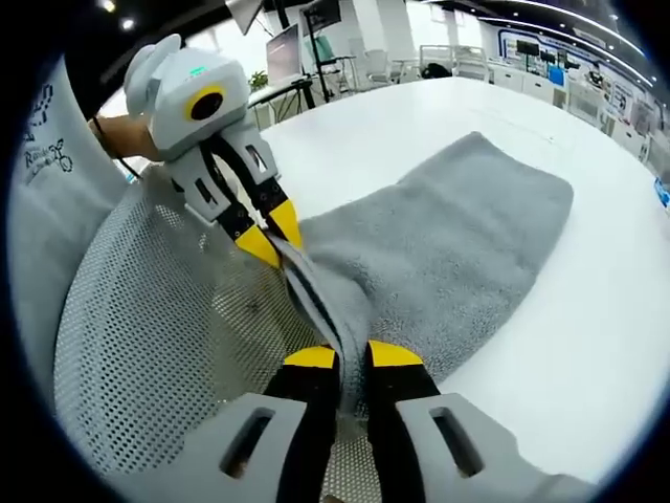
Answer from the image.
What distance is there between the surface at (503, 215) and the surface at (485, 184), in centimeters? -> 5.2 centimeters
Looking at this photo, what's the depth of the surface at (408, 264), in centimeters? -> 17.7 centimeters
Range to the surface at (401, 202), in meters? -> 0.228 meters
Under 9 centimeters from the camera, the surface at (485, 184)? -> no
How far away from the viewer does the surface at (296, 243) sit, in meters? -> 0.175 meters
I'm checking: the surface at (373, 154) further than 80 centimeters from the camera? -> no
